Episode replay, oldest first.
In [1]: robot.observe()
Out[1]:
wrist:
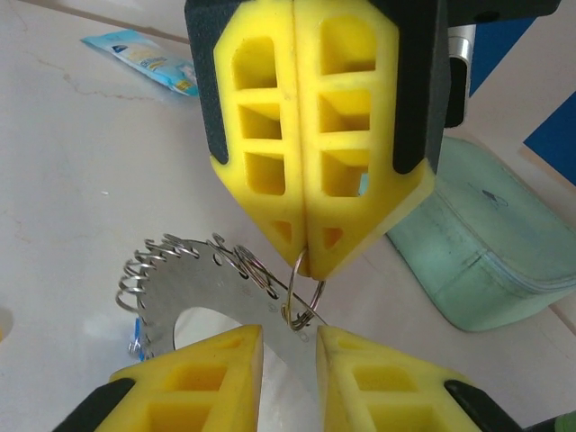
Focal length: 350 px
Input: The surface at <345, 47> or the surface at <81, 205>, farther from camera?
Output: The surface at <81, 205>
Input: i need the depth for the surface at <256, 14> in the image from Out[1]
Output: 6.7 cm
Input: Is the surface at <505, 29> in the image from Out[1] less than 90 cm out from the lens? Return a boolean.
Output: True
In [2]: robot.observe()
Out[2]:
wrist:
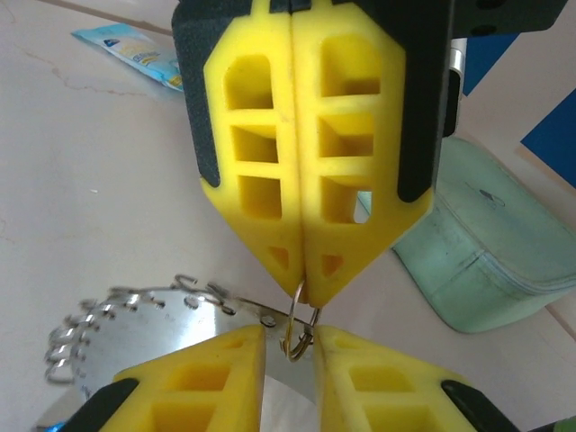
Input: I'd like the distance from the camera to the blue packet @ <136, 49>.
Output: 46.3 cm
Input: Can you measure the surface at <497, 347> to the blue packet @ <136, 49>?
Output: 56.8 cm
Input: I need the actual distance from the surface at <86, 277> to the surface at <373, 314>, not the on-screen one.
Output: 24.6 cm
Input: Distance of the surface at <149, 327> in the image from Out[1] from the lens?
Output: 13.7 cm
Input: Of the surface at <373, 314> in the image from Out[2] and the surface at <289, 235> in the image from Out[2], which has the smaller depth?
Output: The surface at <289, 235> in the image from Out[2]
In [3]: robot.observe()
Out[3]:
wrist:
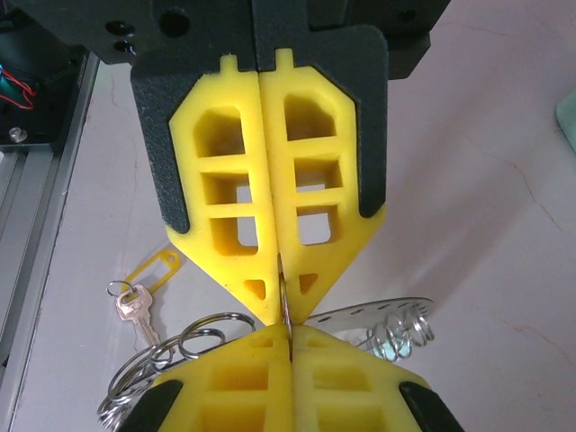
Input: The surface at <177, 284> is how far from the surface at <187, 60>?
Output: 21.7 cm
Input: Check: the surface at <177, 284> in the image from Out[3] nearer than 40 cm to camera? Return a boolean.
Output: True
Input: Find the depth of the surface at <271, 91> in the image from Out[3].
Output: 7.4 cm
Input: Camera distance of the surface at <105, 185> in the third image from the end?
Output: 31.3 cm
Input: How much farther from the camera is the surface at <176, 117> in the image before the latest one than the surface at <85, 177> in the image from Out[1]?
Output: 11.1 cm
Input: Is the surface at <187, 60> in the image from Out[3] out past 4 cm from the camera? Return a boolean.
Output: True
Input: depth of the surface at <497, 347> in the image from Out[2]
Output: 38.3 cm
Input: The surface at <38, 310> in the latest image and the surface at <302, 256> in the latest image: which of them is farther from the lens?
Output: The surface at <38, 310> in the latest image
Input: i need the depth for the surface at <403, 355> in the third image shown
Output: 24.6 cm
